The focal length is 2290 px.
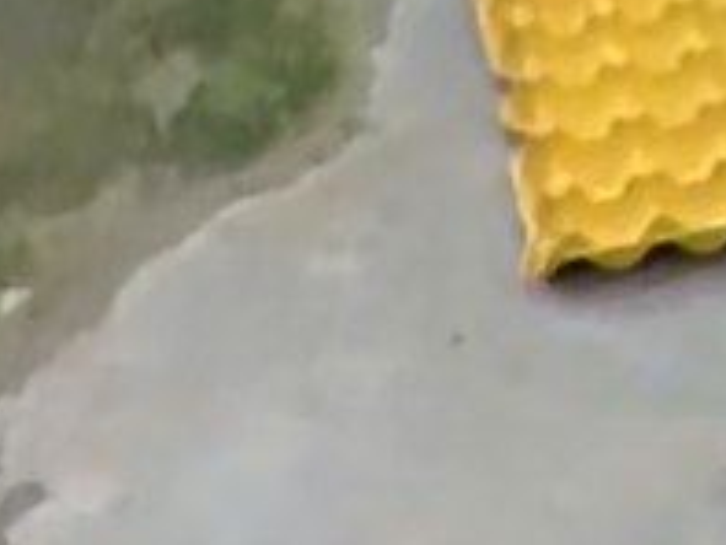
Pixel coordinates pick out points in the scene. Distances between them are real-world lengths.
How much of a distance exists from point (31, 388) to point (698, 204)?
1.308 ft

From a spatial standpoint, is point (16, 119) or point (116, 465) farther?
point (16, 119)

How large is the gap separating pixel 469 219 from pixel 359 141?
0.11 metres

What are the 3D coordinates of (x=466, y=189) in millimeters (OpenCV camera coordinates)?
(63, -51, 1409)

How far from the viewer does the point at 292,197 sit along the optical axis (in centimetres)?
143.4

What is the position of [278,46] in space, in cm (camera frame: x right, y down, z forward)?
(-5.8, -15.6, 159.6)

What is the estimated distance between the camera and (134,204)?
57.64 inches

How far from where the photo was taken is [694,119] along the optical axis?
4.521ft

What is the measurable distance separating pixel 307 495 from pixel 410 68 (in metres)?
0.35

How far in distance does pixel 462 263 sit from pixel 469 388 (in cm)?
9.5

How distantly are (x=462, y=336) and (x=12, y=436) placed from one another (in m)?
0.26

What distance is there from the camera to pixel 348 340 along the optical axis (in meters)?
1.33

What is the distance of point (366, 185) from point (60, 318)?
0.690 feet

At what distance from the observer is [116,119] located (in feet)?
4.96

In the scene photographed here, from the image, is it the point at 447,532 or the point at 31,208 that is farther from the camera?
the point at 31,208

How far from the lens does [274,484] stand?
1253mm

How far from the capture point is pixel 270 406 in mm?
1300

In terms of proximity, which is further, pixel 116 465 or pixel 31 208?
pixel 31 208

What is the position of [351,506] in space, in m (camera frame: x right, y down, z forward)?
(-0.006, 0.126, 1.232)

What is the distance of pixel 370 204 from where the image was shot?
55.76 inches

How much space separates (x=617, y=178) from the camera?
1368 mm
